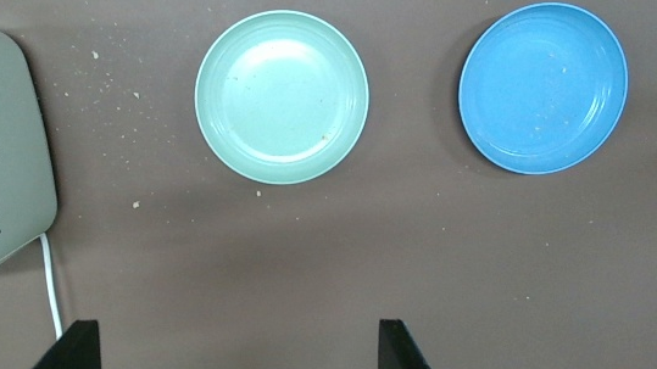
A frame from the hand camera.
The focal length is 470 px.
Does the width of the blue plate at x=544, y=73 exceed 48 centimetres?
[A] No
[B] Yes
[A] No
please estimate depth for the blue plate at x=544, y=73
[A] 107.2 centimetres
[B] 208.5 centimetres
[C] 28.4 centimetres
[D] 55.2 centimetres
[D] 55.2 centimetres
